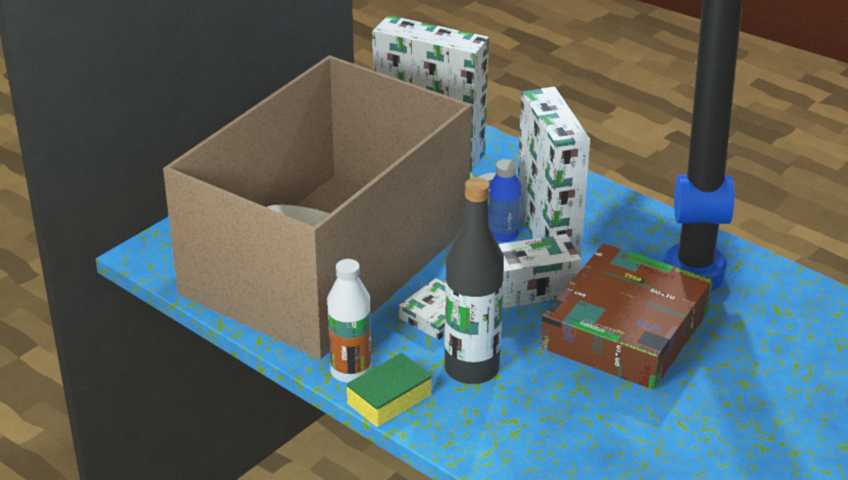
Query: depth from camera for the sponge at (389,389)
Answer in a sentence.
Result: The scene depth at the sponge at (389,389) is 2.02 m.
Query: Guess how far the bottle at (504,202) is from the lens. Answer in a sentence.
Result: The depth of the bottle at (504,202) is 2.30 m.
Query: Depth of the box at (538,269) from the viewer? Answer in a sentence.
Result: Measured from the camera, the box at (538,269) is 2.19 m away.
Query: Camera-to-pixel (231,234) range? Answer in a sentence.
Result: The scene depth at pixel (231,234) is 2.09 m.
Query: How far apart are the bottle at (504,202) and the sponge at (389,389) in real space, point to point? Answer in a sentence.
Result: The vector from the bottle at (504,202) to the sponge at (389,389) has a length of 0.41 m.
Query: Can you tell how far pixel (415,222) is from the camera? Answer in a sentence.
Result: Pixel (415,222) appears at a camera distance of 2.22 m.
